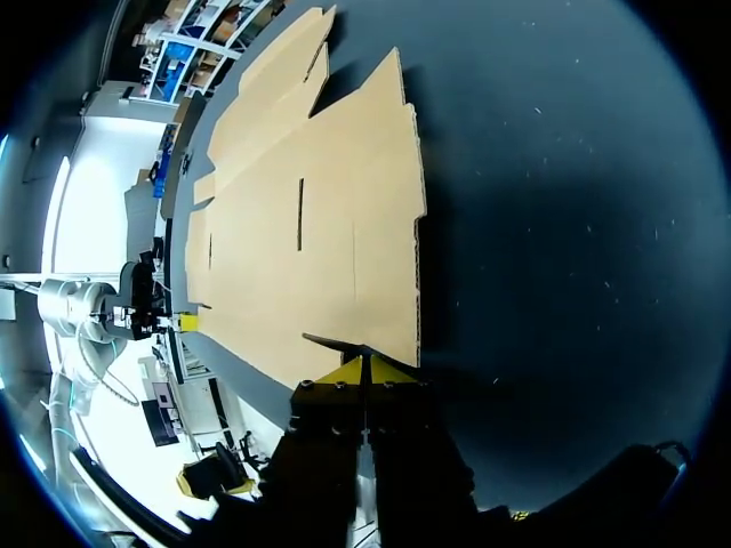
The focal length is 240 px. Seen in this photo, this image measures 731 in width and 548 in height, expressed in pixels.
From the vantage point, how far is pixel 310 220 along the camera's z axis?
12.5cm

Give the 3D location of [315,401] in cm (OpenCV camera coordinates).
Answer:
(-1.7, 4.1, 6.9)

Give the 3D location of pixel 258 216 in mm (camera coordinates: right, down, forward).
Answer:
(-84, -45, 168)

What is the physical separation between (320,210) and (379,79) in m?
0.08

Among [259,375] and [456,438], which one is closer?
[456,438]

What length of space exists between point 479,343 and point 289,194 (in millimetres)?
132

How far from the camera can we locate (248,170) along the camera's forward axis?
19.0 cm

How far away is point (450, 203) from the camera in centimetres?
8.2

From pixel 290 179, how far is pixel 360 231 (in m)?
0.07

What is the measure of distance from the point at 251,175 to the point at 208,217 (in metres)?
0.14

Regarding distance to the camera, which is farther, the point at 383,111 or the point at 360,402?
the point at 383,111

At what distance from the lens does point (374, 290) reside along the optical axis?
9.5 cm

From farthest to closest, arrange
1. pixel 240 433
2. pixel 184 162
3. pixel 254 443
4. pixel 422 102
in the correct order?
pixel 240 433
pixel 254 443
pixel 184 162
pixel 422 102

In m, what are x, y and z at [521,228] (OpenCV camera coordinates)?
(0.051, -0.015, 0.067)

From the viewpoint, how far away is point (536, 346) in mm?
63

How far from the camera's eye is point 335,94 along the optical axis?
0.402ft

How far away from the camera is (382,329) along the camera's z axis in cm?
9.2

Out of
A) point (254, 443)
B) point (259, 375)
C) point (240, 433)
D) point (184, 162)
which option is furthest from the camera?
point (240, 433)

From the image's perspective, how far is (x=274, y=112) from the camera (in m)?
0.17

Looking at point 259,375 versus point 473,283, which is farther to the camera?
point 259,375

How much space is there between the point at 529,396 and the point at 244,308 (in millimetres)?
201

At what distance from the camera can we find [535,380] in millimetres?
62
